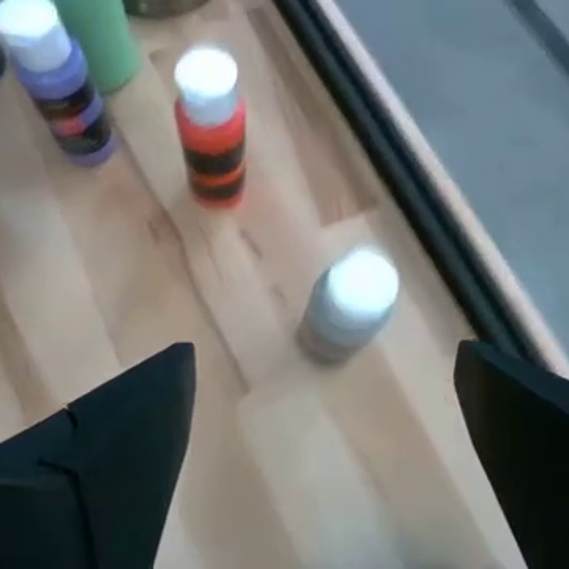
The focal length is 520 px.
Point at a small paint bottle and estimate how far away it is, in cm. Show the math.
Position in the image: (48, 60)
Edge pixels: (31, 92), (86, 64)
Size in the image = √((86 − 31)² + (92 − 64)²) = 62 px
Real size ≈ 2.9 cm
Depth = focal length × real size ÷ size in the image = 520 × 2.9 ÷ 62 = 24.3 cm
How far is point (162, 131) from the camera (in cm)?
32.2
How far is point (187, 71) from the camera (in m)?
0.218
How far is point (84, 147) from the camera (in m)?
0.293
